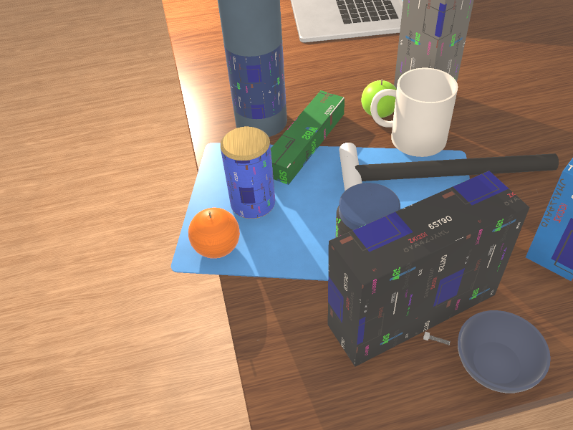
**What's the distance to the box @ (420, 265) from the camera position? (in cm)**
57.1 centimeters

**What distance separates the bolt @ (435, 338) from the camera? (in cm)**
68.0 centimeters

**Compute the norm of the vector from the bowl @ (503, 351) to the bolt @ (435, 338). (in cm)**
7.8 centimeters

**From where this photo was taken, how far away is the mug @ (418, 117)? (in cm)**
84.1 centimeters

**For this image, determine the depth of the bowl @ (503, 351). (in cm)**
66.8 centimeters

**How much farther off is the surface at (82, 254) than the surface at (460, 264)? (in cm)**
101.1 centimeters

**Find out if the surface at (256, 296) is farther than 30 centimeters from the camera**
yes

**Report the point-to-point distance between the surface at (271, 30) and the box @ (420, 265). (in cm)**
42.4 centimeters

